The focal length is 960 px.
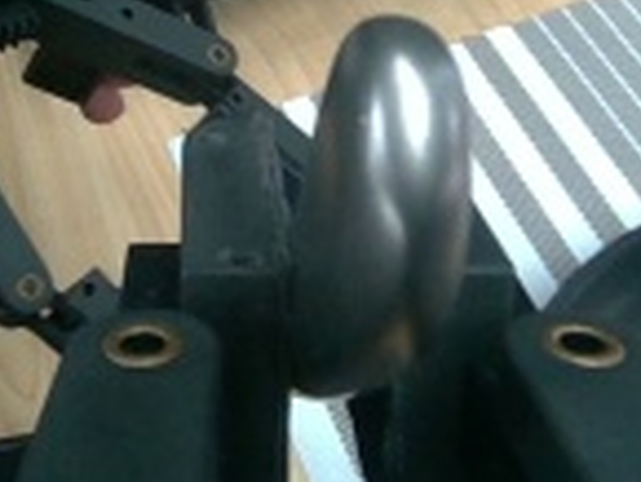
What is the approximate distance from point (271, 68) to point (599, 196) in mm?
135

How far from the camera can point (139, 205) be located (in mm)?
358

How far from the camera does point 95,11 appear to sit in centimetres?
20.9

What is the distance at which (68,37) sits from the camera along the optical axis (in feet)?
0.70

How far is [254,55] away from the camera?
0.39 meters

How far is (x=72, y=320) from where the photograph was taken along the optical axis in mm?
192

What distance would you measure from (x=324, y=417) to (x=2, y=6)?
17.4cm

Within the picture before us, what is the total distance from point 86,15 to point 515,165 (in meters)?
0.20

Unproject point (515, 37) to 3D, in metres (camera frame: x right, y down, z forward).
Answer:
(0.079, -0.084, 0.398)

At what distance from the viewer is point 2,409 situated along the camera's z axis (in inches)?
12.54

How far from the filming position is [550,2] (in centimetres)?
40.9

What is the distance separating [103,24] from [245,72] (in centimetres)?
18.0

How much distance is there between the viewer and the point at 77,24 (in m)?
0.21

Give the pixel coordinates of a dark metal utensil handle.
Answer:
(382, 205)

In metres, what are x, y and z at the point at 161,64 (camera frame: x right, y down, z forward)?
(-0.037, -0.042, 0.220)
